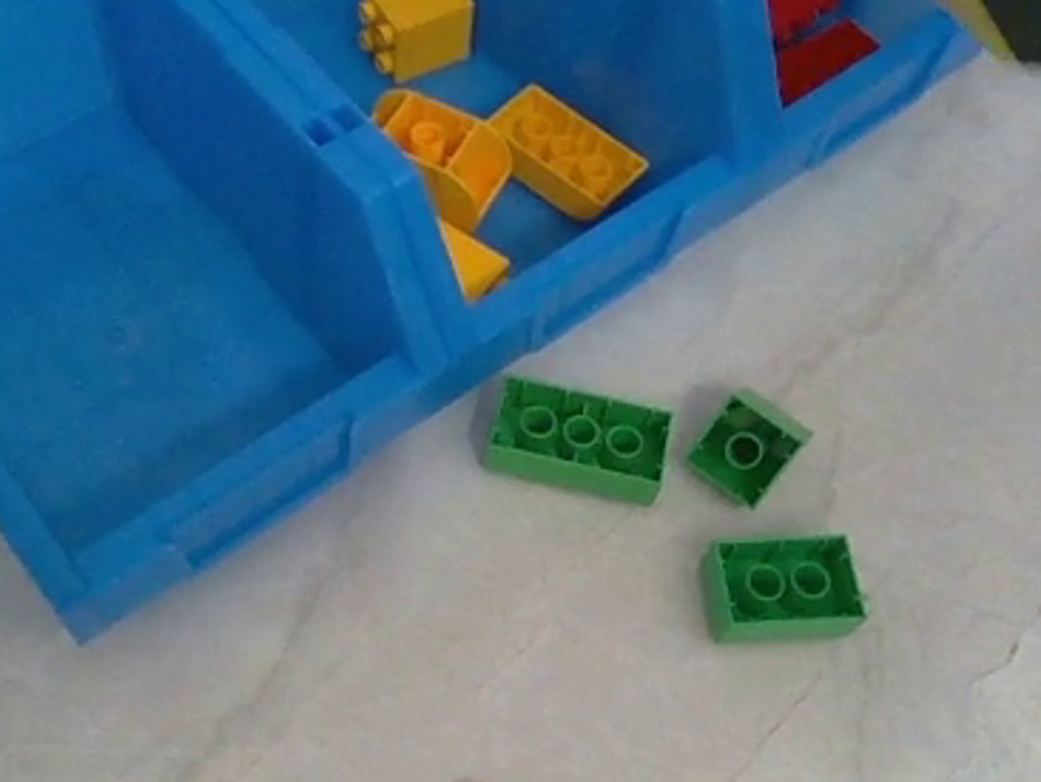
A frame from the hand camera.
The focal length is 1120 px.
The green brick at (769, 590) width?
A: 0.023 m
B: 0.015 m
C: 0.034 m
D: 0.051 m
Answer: C: 0.034 m
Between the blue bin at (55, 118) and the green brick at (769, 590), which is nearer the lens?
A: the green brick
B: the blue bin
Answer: A: the green brick
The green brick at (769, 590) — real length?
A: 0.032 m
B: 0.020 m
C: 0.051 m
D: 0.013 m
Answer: C: 0.051 m
